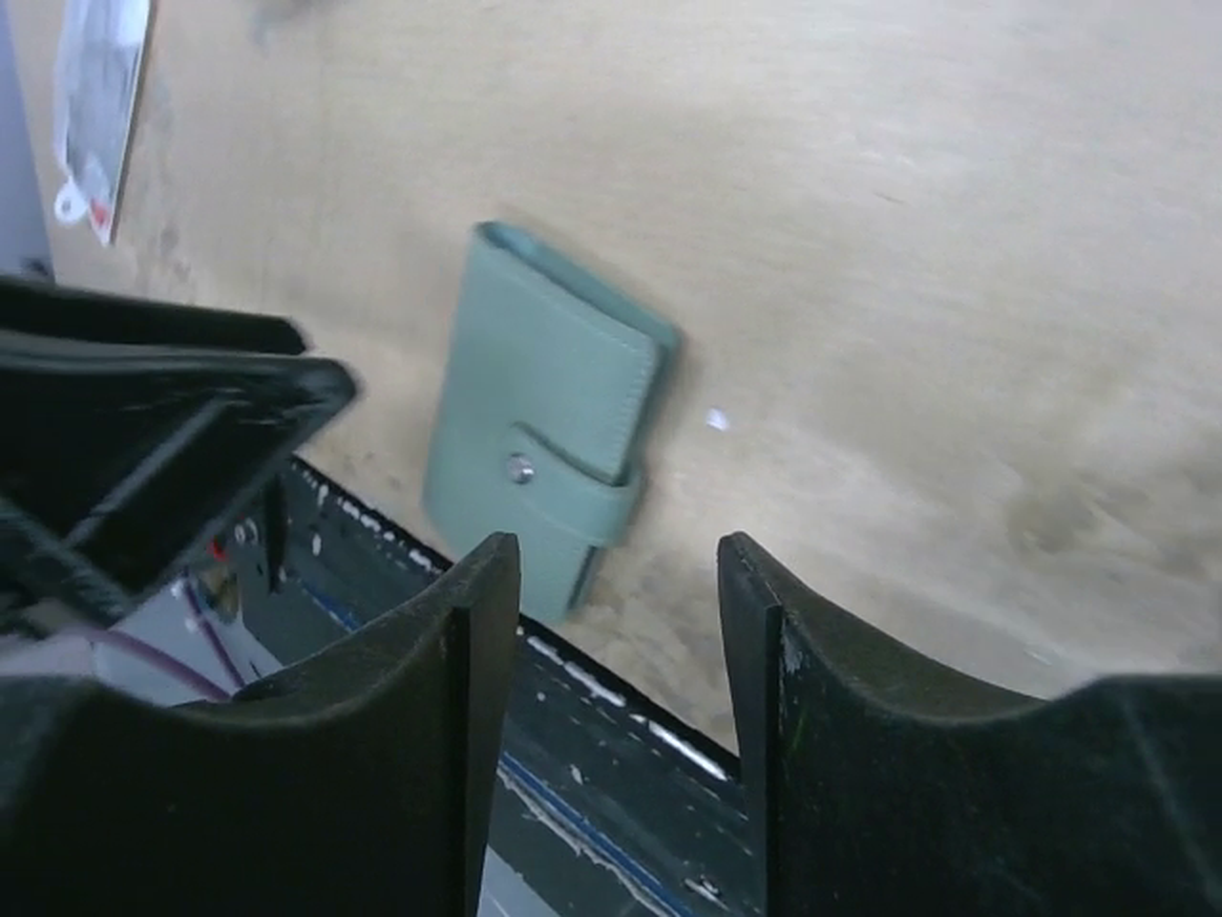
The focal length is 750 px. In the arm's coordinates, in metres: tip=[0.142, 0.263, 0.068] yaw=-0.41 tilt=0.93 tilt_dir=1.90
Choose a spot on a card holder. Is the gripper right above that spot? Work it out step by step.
Card holder: pixel (558, 367)
Spot straight below the gripper: (770, 487)
Offset right in the picture ≈ -0.054 m
Offset up in the picture ≈ 0.029 m
Picture right, in the arm's axes = (cos(yaw), sin(yaw)) = (cos(-0.41), sin(-0.41)) = (0.917, -0.399)
Picture up, in the arm's axes = (-sin(yaw), cos(yaw)) = (0.399, 0.917)
Move = offset right * picture right + offset up * picture up = -0.054 * (0.917, -0.399) + 0.029 * (0.399, 0.917) = (-0.038, 0.048) m
Goal = tip + move = (0.142, 0.263) + (-0.038, 0.048) = (0.104, 0.311) m
Length of the move = sqrt((-0.038)^2 + 0.048^2) = 0.061 m
Lined up (within 0.02 m)? 0.061 >= 0.02, so no
